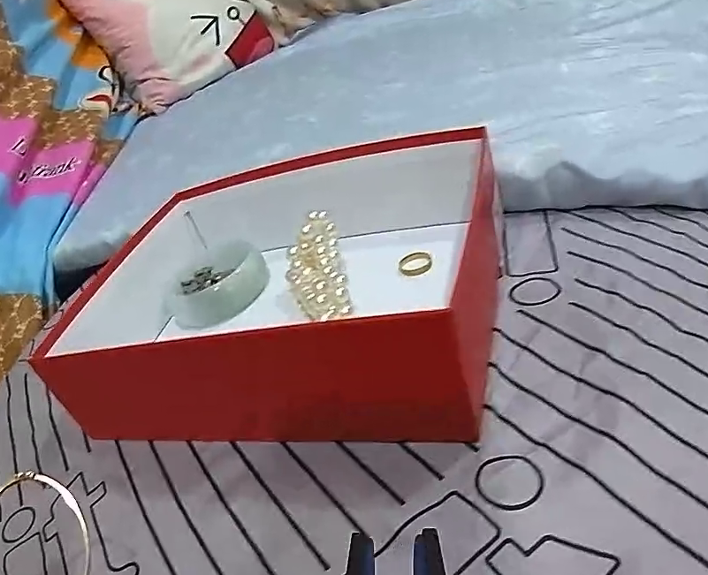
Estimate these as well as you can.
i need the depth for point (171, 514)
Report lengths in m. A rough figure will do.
Depth: 0.22 metres.
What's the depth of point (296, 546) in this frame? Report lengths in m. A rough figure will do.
It's roughly 0.19 metres from the lens.
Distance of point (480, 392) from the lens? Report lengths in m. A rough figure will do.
The depth is 0.21 metres.
